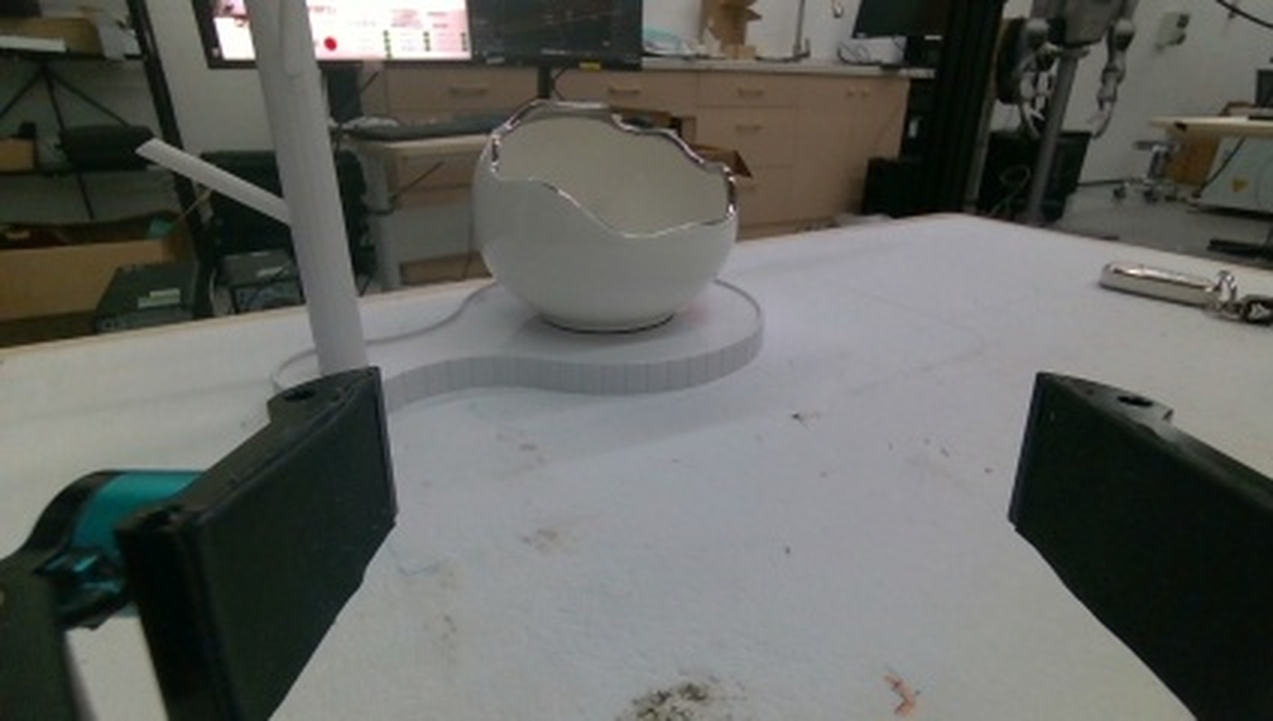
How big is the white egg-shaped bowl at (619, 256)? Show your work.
Physical span ≈ 12.4 cm
Opposite edges: (474, 172), (716, 271)
Apparent span = √((716 − 474)² + (271 − 172)²) = 261 px
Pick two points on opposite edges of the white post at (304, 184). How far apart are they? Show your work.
Physical span ≈ 1.9 cm
Opposite edges: (283, 188), (333, 179)
Apparent span = √((333 − 283)² + (188 − 179)²) = 51 px
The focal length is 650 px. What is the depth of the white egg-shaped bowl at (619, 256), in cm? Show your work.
Distance from the camera = focal length × physical span / apparent span = 650 × 12.4 / 261 = 30.9 cm
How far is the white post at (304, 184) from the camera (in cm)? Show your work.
Distance from the camera = focal length × physical span / apparent span = 650 × 1.9 / 51 = 24.2 cm
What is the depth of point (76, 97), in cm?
241.8
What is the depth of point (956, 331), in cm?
38.2
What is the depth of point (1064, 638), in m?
0.171
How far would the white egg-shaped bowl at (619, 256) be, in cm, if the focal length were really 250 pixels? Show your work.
Distance from the camera = focal length × physical span / apparent span = 250 × 12.4 / 261 = 11.9 cm
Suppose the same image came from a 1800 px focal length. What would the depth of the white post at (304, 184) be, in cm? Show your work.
Distance from the camera = focal length × physical span / apparent span = 1800 × 1.9 / 51 = 67.1 cm
